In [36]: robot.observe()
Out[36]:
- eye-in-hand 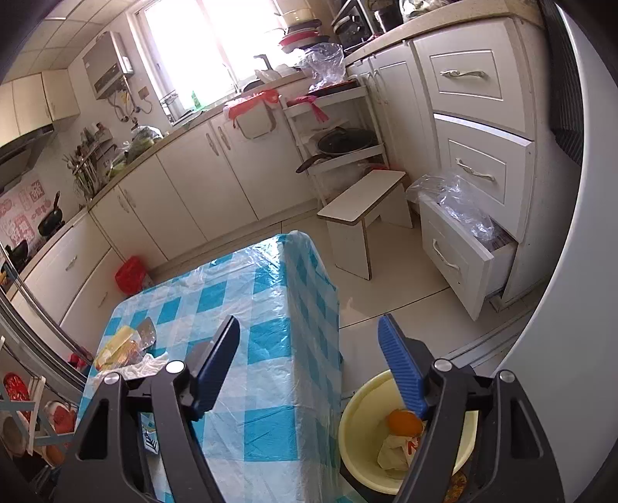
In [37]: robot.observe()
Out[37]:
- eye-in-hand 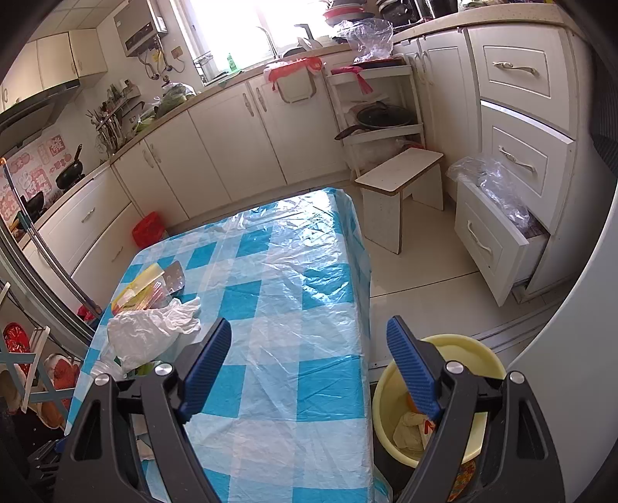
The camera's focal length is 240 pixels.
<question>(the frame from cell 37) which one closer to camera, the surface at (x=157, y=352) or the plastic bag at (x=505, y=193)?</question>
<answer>surface at (x=157, y=352)</answer>
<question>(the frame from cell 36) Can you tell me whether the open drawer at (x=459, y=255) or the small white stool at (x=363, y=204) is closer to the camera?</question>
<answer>open drawer</answer>
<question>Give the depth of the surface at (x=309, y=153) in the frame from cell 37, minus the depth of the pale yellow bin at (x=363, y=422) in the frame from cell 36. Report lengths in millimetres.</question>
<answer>862</answer>
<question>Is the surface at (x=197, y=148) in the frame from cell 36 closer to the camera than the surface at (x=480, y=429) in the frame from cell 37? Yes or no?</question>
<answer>No</answer>
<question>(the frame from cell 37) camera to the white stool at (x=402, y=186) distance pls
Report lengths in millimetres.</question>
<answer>670</answer>
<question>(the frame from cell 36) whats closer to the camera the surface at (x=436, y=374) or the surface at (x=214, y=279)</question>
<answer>surface at (x=436, y=374)</answer>
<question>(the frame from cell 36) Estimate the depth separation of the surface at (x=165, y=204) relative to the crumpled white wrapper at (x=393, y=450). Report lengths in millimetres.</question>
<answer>835</answer>
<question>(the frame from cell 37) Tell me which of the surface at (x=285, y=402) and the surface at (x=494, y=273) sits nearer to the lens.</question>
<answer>surface at (x=285, y=402)</answer>
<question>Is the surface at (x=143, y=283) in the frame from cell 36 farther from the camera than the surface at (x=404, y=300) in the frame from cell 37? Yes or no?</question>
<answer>Yes</answer>
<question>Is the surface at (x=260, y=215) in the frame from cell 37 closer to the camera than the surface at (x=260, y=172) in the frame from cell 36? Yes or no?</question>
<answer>Yes</answer>
